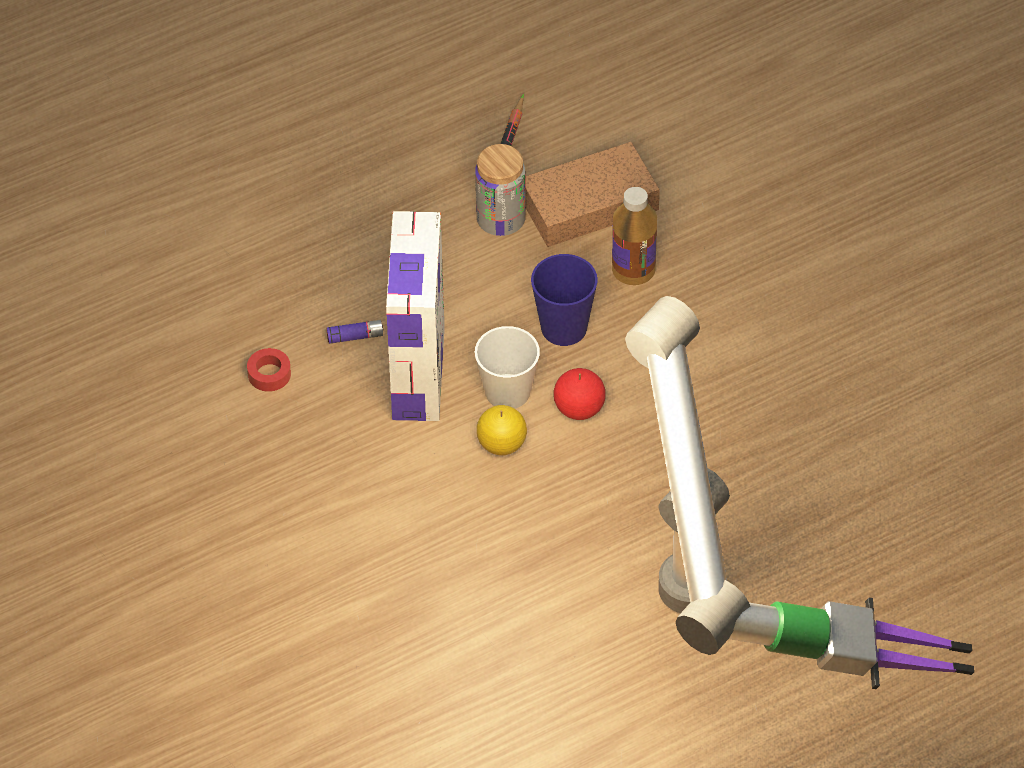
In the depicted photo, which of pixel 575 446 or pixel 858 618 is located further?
pixel 575 446

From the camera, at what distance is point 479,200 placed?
5.061m

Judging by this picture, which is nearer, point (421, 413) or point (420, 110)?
point (421, 413)

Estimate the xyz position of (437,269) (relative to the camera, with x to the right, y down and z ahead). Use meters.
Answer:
(-0.091, -0.139, 4.779)

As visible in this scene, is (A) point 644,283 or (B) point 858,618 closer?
(B) point 858,618

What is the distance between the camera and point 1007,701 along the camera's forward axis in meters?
4.658

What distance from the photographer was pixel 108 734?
464.0 cm

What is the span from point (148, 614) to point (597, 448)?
0.599 m

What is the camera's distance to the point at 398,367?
15.855 ft

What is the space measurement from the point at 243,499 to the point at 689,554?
2.391ft

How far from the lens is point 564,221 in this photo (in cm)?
506.1

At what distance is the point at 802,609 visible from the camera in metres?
4.368

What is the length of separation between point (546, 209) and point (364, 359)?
0.316 m

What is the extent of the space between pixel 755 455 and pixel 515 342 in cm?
33.2

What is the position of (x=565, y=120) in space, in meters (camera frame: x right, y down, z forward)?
(0.071, -0.350, 5.222)

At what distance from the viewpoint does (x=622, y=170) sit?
5.111m

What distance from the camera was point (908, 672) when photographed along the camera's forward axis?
4.684m
